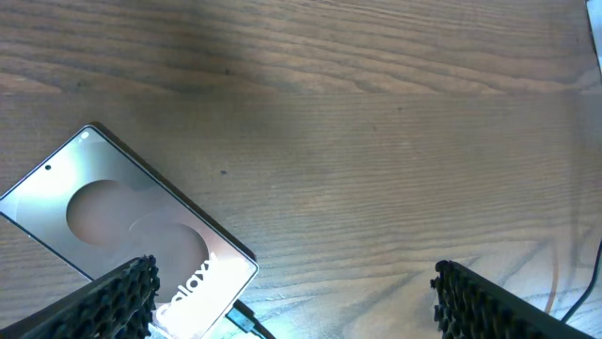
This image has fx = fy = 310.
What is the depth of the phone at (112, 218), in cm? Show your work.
True size ≈ 16.1 cm
Edges: (42, 162), (226, 310)
Size in pixels = √((226 − 42)² + (310 − 162)²) = 236 px
Distance = focal length × true size ÷ size in pixels = 310 × 16.1 ÷ 236 = 21.1 cm
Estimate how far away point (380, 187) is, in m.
0.297
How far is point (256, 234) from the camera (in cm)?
25.2
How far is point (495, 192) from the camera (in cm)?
34.8
